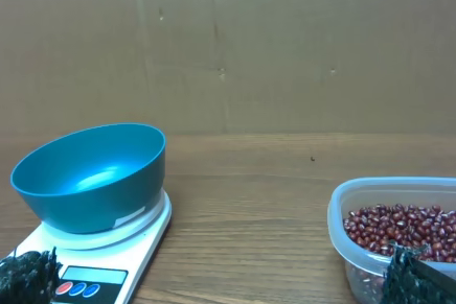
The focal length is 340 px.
| the blue bowl at x=87, y=179 est. width | 0.137m |
| the blue bowl at x=87, y=179 vs the white scale at x=106, y=257 farther | the blue bowl |
